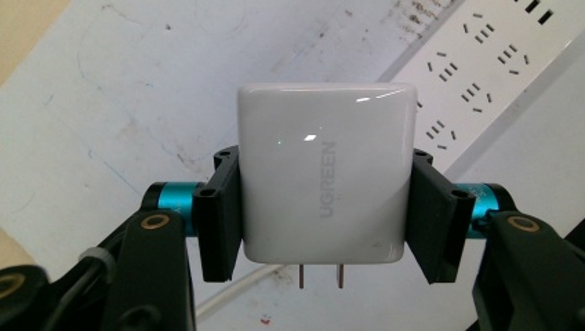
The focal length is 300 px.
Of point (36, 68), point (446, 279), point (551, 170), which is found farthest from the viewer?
point (36, 68)

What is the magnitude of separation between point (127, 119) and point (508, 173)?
0.370 meters

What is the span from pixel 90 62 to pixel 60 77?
0.036 metres

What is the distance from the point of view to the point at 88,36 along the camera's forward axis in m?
0.297

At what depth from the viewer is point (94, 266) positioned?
6.5 cm

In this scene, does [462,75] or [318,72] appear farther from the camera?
[318,72]

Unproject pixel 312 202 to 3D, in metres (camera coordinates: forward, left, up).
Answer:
(0.089, -0.006, -0.011)

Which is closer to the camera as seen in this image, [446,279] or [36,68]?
[446,279]

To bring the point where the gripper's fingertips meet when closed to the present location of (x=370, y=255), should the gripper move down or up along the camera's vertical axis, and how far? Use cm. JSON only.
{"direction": "down", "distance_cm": 2.1}

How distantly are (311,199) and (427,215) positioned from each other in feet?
0.104

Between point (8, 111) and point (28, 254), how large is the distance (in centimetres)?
15.0

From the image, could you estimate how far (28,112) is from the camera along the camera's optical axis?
30.4 cm

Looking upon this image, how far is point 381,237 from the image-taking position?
9.1cm

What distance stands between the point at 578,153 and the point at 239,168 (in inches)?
13.03

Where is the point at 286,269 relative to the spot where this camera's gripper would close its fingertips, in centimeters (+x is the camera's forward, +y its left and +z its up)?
(18.0, 1.6, -9.5)

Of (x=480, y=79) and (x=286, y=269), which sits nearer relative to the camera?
(x=480, y=79)

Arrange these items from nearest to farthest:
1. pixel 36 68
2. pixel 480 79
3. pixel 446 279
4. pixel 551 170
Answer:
pixel 446 279
pixel 480 79
pixel 551 170
pixel 36 68

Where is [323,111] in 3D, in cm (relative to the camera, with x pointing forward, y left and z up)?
(8.3, -0.9, 1.5)

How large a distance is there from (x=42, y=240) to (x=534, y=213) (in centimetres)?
48.9

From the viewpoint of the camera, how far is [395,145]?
85mm

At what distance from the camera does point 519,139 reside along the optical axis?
10.79 inches

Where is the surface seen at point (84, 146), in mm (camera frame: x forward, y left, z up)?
(302, 211, 19)

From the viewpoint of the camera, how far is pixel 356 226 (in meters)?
0.090

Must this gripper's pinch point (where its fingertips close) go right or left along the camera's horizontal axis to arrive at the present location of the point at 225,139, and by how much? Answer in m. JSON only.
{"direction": "left", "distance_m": 0.075}

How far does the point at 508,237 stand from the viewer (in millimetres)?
64

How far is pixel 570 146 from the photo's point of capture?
0.272m

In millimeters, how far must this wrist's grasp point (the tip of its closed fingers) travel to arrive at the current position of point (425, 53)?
197
